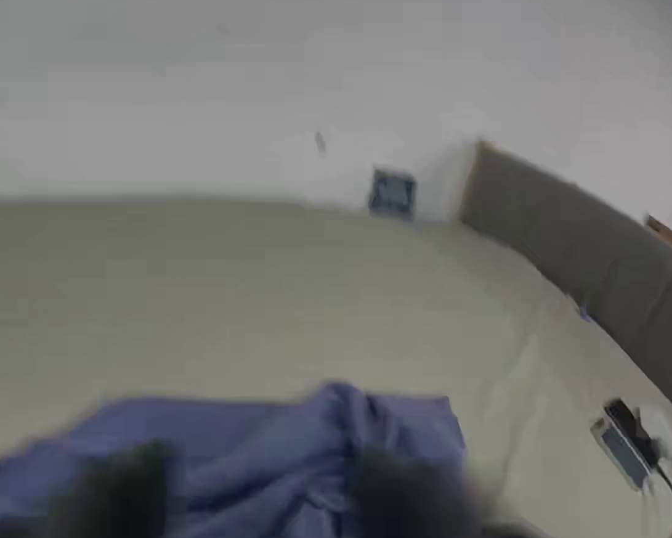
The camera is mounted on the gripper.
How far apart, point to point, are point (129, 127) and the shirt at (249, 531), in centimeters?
The distance of point (129, 127) from the shirt at (249, 531) is about 99.1 cm.

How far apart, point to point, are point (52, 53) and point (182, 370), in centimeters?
The distance of point (52, 53) from point (182, 370) is about 94.6 cm.

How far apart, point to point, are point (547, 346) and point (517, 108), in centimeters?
The distance of point (547, 346) from point (517, 108) is about 107.9 cm.

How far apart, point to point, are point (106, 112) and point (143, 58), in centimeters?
The distance of point (106, 112) from point (143, 58) is about 18.3 cm.

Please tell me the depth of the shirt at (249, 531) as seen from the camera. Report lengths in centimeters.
The range from the camera to the shirt at (249, 531) is 21.0 cm.

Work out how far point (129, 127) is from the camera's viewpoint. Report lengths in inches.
Along the camera's viewing axis, point (129, 127) is 31.9 in out.

